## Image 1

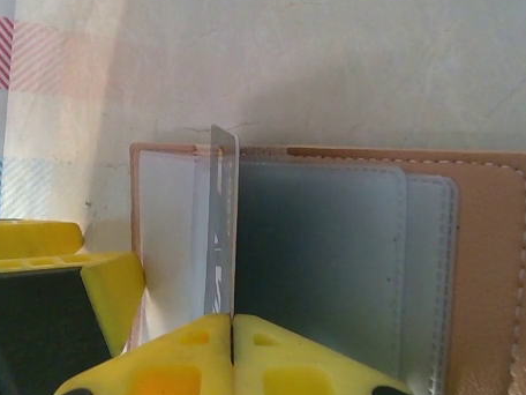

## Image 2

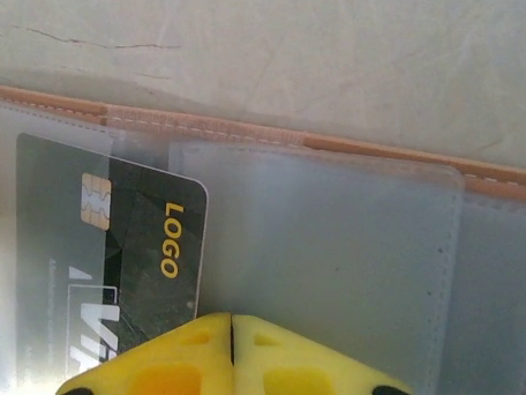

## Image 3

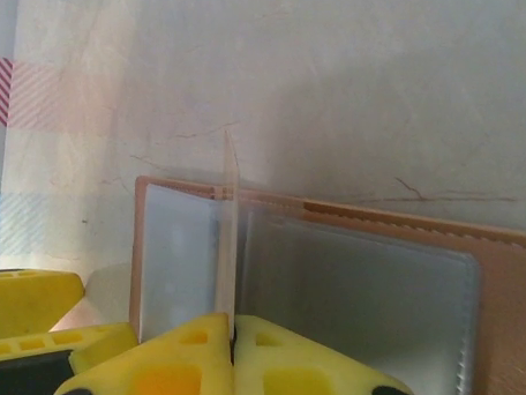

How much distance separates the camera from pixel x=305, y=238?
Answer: 0.123 m
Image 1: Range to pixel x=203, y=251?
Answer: 0.153 m
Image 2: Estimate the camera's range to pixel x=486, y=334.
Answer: 0.083 m
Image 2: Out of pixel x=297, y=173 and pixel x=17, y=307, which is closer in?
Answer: pixel x=297, y=173
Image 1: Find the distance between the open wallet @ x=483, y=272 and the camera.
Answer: 0.084 m
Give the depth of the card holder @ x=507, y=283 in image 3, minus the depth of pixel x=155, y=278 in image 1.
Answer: -0.099 m
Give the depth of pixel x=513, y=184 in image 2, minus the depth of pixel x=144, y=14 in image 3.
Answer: -0.133 m
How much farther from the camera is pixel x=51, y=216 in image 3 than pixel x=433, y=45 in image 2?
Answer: 0.249 m
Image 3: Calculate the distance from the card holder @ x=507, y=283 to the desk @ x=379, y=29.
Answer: 0.061 m
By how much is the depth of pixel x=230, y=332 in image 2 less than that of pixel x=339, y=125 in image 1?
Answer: 0.027 m
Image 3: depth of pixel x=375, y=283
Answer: 0.106 m
